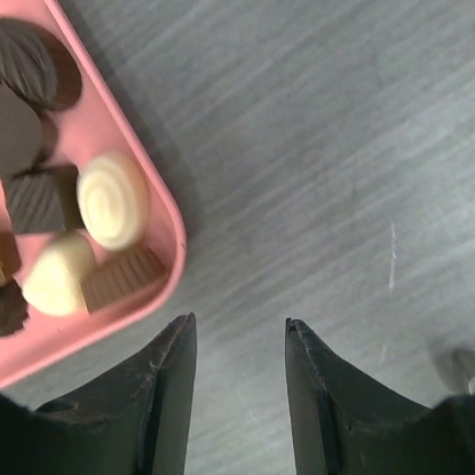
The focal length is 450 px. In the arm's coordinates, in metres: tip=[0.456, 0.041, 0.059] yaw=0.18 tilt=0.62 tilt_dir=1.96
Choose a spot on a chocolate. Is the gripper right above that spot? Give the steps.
Chocolate: pixel (31, 60)
Where the gripper would land: (255, 292)
Error right in the image ≈ -0.077 m
Error up in the image ≈ 0.087 m
Image right, in the arm's axes = (cos(yaw), sin(yaw)) = (cos(0.18), sin(0.18)) = (0.984, 0.179)
Image up, in the arm's axes = (-sin(yaw), cos(yaw)) = (-0.179, 0.984)
Move = error right × image right + error up × image up = -0.077 × (0.984, 0.179) + 0.087 × (-0.179, 0.984) = (-0.091, 0.072) m
Goal = tip + move = (0.456, 0.041) + (-0.091, 0.072) = (0.365, 0.113) m
Distance to move = √((-0.091)² + 0.072²) = 0.116 m
Lined up (within 0.02 m)? 0.116 ≥ 0.02, so no
